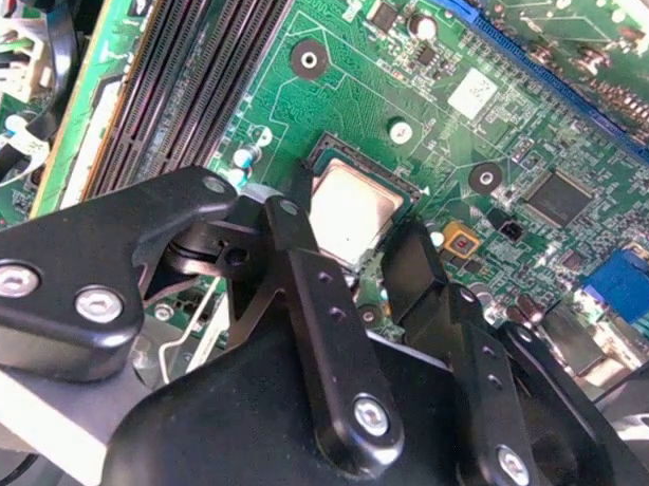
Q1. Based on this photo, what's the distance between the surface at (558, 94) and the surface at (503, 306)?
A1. That's roughly 9.0 cm.

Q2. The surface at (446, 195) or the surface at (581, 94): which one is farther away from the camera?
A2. Probably the surface at (446, 195).

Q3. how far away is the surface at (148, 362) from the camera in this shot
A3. Looks like 19.5 cm.

